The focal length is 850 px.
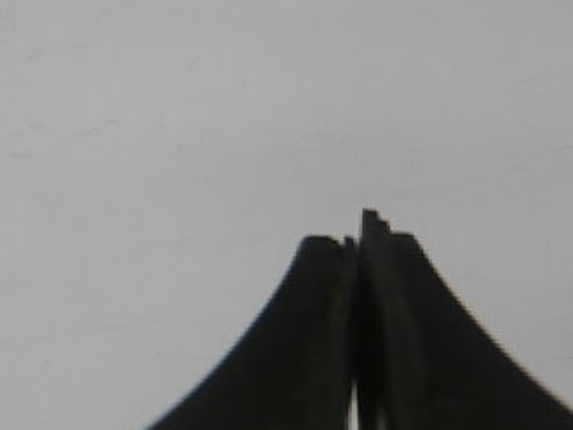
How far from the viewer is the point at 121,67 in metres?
0.417

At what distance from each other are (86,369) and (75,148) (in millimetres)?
104

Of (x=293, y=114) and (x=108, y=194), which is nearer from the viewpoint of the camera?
(x=108, y=194)

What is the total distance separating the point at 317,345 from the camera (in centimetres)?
9.1

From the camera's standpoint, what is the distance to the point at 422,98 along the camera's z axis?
1.356 ft

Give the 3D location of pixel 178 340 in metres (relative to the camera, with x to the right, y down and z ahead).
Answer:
(-0.041, 0.047, 0.343)

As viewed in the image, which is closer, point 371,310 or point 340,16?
point 371,310

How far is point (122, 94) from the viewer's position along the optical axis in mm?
408

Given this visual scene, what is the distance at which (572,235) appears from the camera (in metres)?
0.373

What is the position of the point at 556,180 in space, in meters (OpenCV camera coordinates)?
(0.125, -0.015, 0.389)

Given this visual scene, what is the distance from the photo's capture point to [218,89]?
411 mm

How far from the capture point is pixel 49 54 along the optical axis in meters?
0.420

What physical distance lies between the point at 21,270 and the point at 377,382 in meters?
0.284

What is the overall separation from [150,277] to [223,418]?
0.936ft

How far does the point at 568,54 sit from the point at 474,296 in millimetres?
156

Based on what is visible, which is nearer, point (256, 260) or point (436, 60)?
point (256, 260)

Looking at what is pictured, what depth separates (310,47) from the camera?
42.9 centimetres

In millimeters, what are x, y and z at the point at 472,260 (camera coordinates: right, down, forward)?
(79, 19, 365)

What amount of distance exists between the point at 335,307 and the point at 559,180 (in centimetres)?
31.3

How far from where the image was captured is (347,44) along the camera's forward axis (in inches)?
16.97

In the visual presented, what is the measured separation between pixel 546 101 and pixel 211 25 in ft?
0.572

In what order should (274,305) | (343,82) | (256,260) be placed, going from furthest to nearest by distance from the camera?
(343,82) > (256,260) > (274,305)

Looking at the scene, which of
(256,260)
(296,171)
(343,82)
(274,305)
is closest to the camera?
(274,305)
